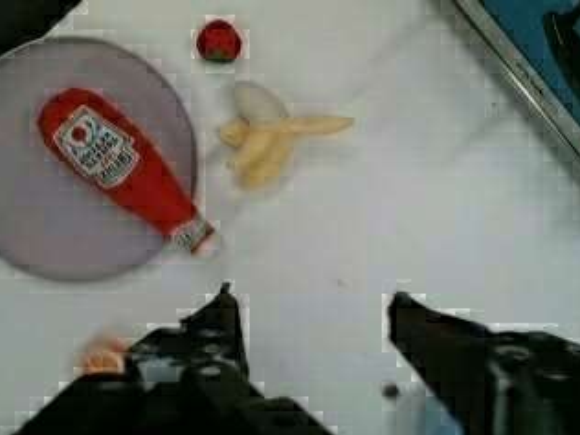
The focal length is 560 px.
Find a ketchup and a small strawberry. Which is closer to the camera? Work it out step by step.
Ketchup: at (100, 144), depth ≈ 51.6 cm
Small strawberry: at (219, 43), depth ≈ 57.6 cm
Compare the depths: 51.6 < 57.6
Closer: ketchup
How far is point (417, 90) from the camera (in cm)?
58.3
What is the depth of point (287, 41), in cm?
58.5
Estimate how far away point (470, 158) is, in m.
0.58
